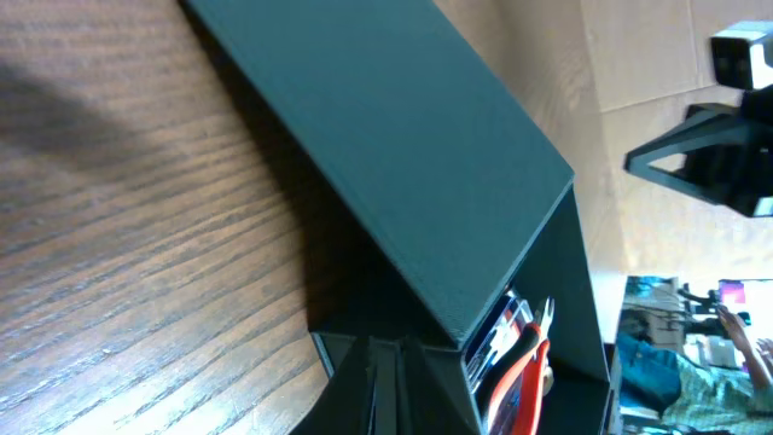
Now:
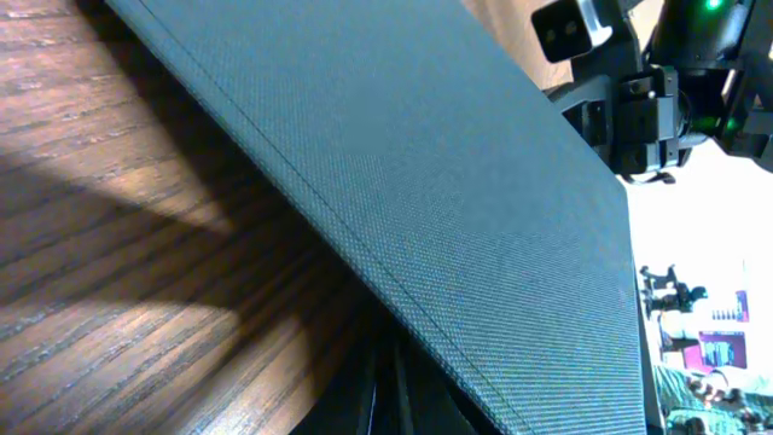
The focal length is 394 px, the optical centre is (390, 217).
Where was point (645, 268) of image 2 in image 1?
[684, 289]
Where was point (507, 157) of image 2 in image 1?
[444, 129]
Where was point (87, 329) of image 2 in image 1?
[184, 193]
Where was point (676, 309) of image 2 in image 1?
[717, 335]
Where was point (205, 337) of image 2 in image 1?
[241, 216]
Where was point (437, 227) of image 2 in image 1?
[373, 158]
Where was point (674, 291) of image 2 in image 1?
[715, 316]
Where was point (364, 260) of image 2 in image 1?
[322, 162]
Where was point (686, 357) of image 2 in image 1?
hidden
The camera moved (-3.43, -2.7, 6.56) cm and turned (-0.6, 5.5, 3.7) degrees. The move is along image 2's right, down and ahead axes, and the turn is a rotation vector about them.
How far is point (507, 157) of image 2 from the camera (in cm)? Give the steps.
Match in image 1: (444, 129)
Lens distortion: small
With the camera's turn undone = (444, 129) rotated by (0.6, -5.5, -3.7) degrees = (400, 123)
Shift in x = 400 - 507 = -107 px
Pixels from centre = 400 - 390 = 10 px
Depth = (focal length * move right - pixels from centre * move ahead) / shift = (394 * (-3.43) - 10 * 6.56) / (-107) = (-1351.42 - 65.6) / (-107) = -1417.02 / (-107) = 13.2 cm
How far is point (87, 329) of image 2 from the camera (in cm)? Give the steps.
Match in image 1: (184, 193)
Lens distortion: small
With the camera's turn undone = (184, 193) rotated by (0.6, -5.5, -3.7) degrees = (132, 203)
Shift in y = 203 - 329 = -126 px
Pixels from centre = 203 - 217 = -14 px
Depth = (focal length * move down - pixels from centre * move ahead) / shift = (394 * (-2.7) - (-14) * 6.56) / (-126) = (-1063.8 - (-91.84)) / (-126) = -971.96 / (-126) = 7.7 cm
